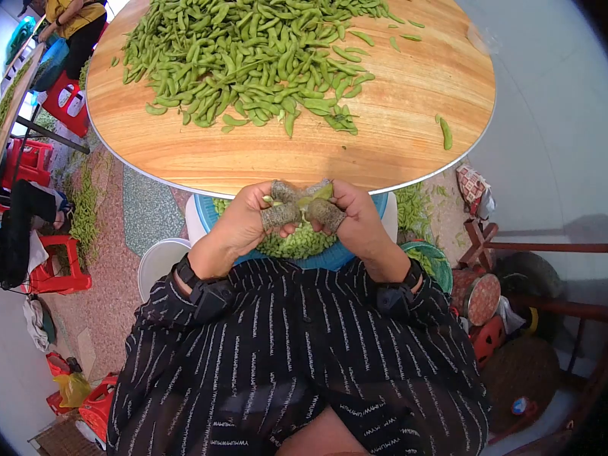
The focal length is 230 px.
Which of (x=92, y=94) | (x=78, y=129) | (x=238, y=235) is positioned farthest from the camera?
(x=78, y=129)

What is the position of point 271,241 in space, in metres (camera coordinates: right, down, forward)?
(-0.077, 0.033, 0.551)

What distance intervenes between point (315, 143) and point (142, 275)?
0.738 metres

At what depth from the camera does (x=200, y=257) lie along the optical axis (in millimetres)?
258

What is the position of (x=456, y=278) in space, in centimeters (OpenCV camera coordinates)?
(77.4, 26.0, 97.4)

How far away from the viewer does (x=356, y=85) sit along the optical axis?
320 mm

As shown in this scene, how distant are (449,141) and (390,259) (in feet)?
0.781

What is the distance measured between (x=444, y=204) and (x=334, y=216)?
3.772ft

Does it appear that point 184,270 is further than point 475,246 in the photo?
No

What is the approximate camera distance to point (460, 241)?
1099 millimetres

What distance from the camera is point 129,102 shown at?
0.305m

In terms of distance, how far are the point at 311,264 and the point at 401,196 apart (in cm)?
76.2

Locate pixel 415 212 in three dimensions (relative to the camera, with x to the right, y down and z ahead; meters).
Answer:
(0.559, -0.070, 1.077)

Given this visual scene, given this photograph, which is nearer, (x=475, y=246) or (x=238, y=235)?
(x=238, y=235)

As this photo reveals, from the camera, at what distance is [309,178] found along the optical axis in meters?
0.316

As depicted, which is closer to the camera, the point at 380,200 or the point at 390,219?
the point at 380,200

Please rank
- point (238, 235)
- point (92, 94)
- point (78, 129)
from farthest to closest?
point (78, 129)
point (92, 94)
point (238, 235)

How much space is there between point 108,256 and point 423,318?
151.4 cm

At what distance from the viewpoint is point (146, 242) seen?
3.368 ft

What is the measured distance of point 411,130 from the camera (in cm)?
32.5

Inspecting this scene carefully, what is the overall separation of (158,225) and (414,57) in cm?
123.5

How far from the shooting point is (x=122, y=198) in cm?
102.8

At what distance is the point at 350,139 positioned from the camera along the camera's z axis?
319mm
